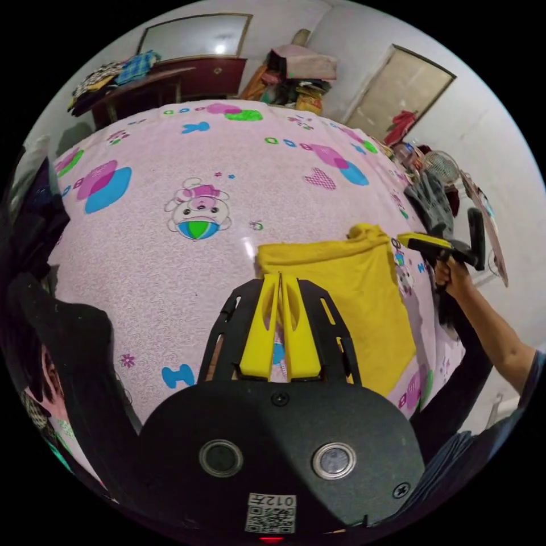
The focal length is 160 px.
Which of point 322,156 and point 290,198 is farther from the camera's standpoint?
point 322,156

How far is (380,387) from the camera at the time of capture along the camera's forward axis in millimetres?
230

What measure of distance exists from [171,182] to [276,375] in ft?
1.237

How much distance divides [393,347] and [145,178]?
62.3 centimetres

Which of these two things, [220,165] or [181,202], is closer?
[181,202]

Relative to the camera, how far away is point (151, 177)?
226mm

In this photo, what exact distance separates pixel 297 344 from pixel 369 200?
49.6 centimetres

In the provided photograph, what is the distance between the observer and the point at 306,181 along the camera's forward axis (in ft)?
1.073

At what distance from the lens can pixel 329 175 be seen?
14.40 inches

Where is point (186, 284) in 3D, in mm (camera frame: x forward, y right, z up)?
(203, -123, -10)

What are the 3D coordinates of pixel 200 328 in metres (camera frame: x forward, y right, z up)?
(0.194, -0.100, -0.068)

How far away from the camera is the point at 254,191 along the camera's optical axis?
277 mm

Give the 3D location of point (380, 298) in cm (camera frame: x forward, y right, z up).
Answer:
(28.1, 21.3, -4.3)

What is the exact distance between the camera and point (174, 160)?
9.85 inches

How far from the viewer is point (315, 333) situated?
0.251ft

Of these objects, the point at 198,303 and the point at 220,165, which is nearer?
the point at 198,303

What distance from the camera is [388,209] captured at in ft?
1.389

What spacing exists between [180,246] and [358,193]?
0.460 meters

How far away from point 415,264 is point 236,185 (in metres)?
0.548

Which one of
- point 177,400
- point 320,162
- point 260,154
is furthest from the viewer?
point 320,162

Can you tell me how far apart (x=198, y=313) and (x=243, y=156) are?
0.340 meters

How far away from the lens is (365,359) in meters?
0.233

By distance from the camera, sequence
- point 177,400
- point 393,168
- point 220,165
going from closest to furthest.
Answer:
point 177,400 → point 220,165 → point 393,168
